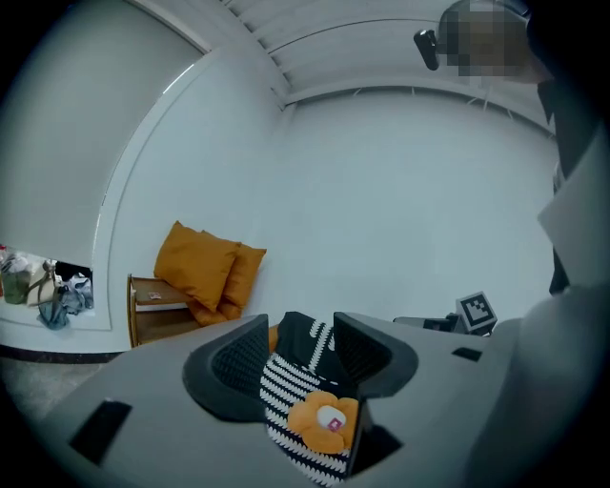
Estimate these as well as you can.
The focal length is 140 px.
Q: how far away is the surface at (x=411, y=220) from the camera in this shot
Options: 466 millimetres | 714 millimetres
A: 714 millimetres
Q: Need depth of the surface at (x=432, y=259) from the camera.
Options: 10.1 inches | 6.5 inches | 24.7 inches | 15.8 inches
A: 24.7 inches
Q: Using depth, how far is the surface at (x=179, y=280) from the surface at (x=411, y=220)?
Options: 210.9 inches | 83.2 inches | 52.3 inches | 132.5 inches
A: 52.3 inches
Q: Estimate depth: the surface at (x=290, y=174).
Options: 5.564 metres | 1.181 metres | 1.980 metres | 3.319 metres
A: 1.181 metres
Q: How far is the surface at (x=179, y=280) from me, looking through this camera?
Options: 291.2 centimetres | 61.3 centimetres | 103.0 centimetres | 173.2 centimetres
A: 61.3 centimetres
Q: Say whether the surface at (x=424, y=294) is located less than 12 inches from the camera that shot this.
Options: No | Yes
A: No
